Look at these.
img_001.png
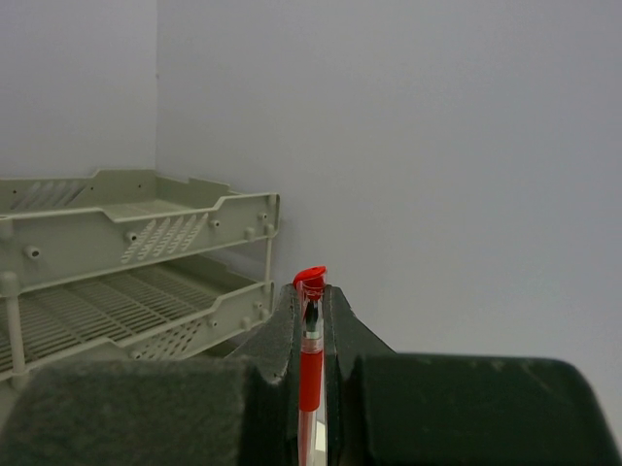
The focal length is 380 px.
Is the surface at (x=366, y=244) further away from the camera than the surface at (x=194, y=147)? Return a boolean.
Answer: false
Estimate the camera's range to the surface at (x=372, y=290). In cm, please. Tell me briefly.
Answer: Close to 38.5 centimeters.
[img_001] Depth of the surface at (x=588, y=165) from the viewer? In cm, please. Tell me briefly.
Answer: Somewhere near 27.3 centimeters.
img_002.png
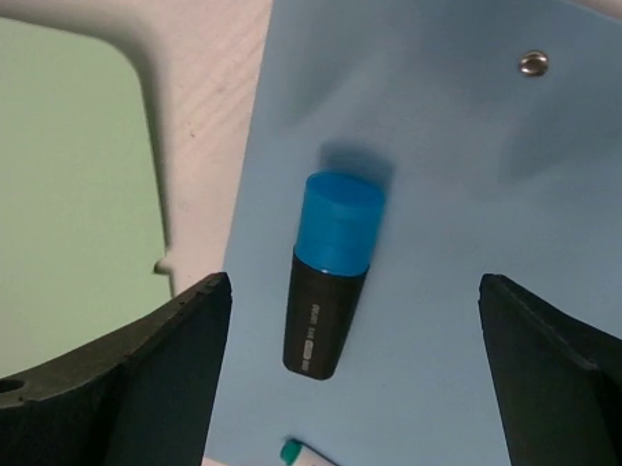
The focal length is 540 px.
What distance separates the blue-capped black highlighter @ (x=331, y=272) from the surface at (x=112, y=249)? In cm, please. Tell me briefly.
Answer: roughly 10.8 centimeters
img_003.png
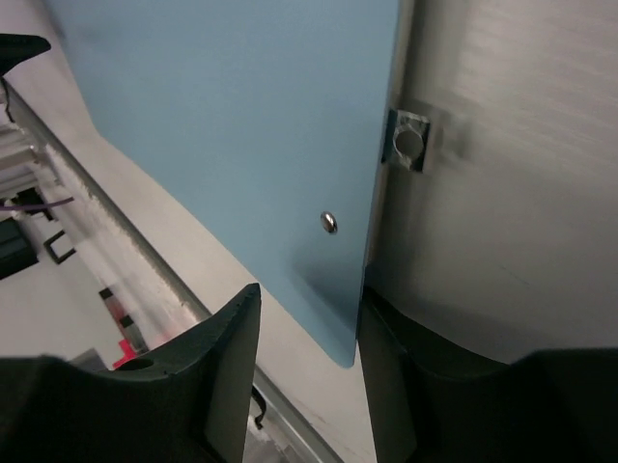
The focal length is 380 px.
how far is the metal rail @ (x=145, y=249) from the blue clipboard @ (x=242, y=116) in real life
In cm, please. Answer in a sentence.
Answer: My estimate is 32.9 centimeters.
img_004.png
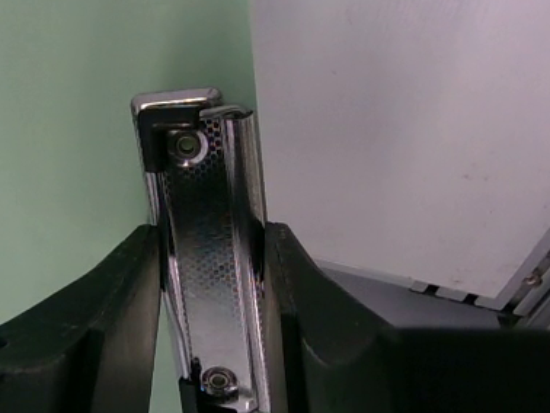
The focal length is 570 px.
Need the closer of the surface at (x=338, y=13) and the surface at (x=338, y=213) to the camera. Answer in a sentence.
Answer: The surface at (x=338, y=13) is closer to the camera.
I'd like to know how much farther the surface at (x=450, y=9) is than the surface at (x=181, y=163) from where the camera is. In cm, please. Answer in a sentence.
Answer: The surface at (x=450, y=9) sits 14.2 centimeters further back.
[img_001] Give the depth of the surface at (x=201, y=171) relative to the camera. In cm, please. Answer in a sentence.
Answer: Its depth is about 50.5 centimeters.
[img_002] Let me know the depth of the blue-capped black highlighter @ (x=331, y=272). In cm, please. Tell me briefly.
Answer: Roughly 18.7 centimeters from the viewpoint.
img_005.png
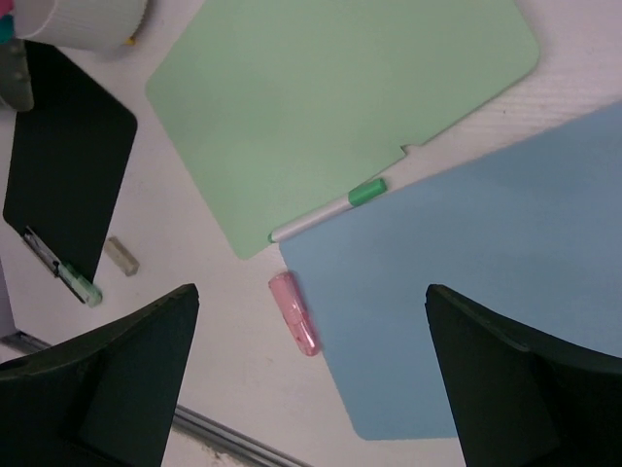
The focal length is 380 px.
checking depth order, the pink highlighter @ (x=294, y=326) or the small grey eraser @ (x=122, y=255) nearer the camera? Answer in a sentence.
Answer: It looks like the pink highlighter is nearer.
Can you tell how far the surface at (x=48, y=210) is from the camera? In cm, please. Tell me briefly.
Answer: Around 54.6 centimeters.
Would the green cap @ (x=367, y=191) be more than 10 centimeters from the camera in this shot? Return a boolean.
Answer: true
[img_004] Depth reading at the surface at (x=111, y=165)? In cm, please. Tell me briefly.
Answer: Close to 15.1 centimeters.
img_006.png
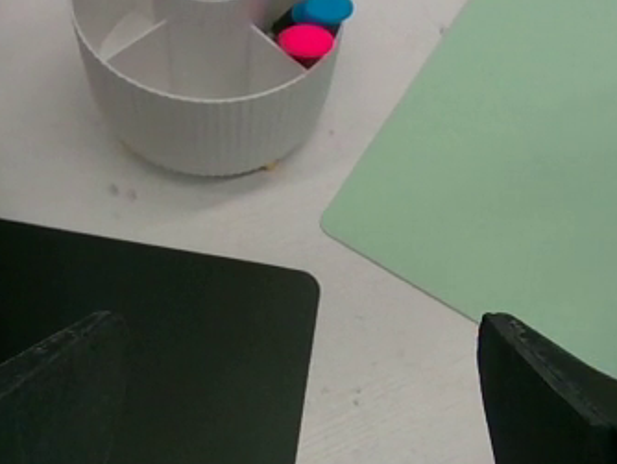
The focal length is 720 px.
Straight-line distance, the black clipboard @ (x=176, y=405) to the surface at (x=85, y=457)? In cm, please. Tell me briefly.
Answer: Around 26.0 centimeters.
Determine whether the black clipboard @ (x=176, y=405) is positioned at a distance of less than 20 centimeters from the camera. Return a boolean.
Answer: false
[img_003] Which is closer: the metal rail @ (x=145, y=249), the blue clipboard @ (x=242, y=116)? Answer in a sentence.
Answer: The nearer one is the blue clipboard.
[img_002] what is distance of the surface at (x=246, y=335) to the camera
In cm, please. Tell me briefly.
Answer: 25.3 centimeters, roughly.
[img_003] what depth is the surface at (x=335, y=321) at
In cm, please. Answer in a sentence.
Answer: The camera is 16.9 centimeters from the surface at (x=335, y=321).
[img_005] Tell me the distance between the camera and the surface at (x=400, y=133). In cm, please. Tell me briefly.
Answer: Maybe 29.1 centimeters.
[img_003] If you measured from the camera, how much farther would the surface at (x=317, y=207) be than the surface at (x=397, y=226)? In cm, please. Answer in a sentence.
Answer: It's 2.3 centimeters deeper.
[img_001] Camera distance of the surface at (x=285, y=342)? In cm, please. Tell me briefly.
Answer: 9.0 centimeters, roughly.
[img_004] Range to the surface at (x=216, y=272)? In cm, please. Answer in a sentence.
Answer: It's about 14.6 centimeters away.
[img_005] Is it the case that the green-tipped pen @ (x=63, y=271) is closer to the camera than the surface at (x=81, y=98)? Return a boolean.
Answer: false
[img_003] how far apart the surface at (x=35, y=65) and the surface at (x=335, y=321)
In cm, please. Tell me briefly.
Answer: Close to 42.4 centimeters.
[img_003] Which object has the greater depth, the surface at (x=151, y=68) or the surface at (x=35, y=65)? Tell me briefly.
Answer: Farther: the surface at (x=35, y=65)
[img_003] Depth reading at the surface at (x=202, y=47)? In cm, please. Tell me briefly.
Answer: About 14.4 centimeters.
